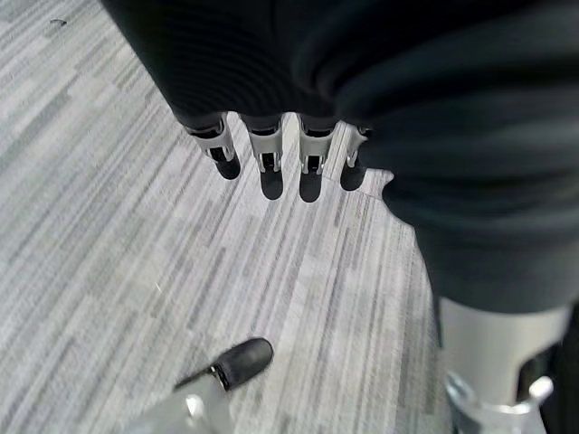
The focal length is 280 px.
* **lens-to-spot at pixel (491, 353) distance:** 7.6 cm
* **the spot at pixel (387, 309) observed depth:** 61.3 cm
* **viewer distance to the spot at pixel (542, 113):** 4.5 cm
* **the spot at pixel (387, 309) distance from the spot at pixel (156, 231):** 50.8 cm
* **depth of the spot at pixel (306, 130):** 13.0 cm
